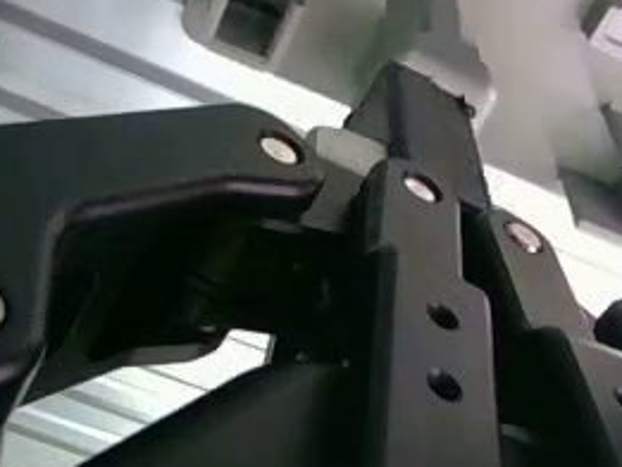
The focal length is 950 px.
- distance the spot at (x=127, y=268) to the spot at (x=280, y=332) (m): 0.023
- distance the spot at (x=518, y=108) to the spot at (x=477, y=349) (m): 0.299
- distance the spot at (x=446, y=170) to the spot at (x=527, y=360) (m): 0.040
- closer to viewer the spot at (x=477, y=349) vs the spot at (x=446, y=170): spot at (x=477, y=349)
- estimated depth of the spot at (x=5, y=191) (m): 0.088
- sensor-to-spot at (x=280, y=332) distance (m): 0.118
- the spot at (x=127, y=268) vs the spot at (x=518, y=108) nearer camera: spot at (x=127, y=268)
